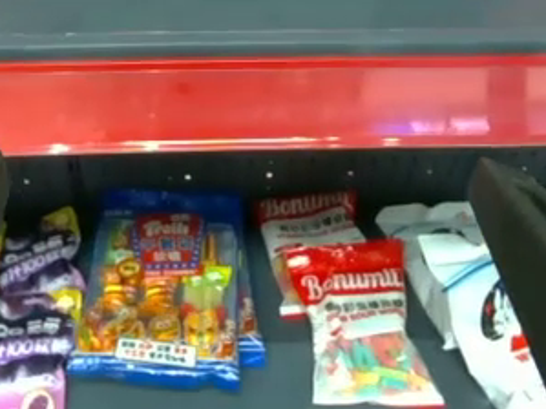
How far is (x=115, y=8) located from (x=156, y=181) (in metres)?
0.392

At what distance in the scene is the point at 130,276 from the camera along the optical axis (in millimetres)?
572

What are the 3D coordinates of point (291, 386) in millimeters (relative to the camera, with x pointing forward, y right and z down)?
(554, 15, 166)

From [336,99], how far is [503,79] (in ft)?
0.234

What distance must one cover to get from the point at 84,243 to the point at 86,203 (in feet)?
0.162

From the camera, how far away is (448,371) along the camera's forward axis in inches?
22.84

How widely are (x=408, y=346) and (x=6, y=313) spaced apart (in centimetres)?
38.7

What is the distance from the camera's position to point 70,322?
0.552m

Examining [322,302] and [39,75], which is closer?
[39,75]

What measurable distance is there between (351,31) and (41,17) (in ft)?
0.447

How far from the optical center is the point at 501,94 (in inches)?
10.60

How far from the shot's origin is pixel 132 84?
0.802 feet

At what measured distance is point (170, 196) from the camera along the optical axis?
0.643 metres

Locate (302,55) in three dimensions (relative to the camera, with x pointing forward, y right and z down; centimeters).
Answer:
(25.3, 1.1, -6.2)

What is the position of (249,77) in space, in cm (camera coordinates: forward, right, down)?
(25.1, -1.0, -5.2)

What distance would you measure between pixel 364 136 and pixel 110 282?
37.3 cm

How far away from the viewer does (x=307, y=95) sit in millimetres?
256

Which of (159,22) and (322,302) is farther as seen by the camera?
(322,302)

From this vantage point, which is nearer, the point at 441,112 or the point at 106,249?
the point at 441,112

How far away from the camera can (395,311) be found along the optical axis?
589 mm

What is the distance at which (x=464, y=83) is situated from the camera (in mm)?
265
